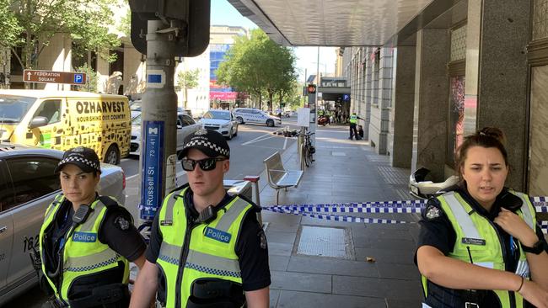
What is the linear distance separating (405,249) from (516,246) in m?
4.60

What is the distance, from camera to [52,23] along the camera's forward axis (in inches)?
941

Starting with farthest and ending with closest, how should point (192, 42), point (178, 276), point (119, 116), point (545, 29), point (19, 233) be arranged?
point (119, 116)
point (545, 29)
point (19, 233)
point (192, 42)
point (178, 276)

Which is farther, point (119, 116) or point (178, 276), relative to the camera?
point (119, 116)

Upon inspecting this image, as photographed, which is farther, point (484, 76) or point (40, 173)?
point (484, 76)

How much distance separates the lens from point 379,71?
20.4m

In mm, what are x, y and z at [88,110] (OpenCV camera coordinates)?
(-4708, -1105, 12180)

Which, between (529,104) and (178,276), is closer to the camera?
(178,276)

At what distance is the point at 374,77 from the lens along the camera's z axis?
2272cm

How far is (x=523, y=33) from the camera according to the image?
18.8 feet

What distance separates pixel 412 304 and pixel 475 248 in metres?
2.92

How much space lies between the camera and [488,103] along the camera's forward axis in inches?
232

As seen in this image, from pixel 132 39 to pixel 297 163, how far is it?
1278 cm

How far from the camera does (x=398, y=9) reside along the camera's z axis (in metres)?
9.54

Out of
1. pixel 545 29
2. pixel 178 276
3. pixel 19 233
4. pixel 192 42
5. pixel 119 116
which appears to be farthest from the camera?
pixel 119 116

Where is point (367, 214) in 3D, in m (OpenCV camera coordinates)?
(1.63, 1.06, 8.40)

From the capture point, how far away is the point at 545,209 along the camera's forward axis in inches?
173

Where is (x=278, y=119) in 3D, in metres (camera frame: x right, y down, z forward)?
(0.44, -3.25, 45.59)

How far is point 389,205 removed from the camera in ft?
17.3

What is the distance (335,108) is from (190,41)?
60.6 metres

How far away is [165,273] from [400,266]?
167 inches

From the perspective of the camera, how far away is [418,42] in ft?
37.2

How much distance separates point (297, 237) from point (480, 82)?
319 centimetres
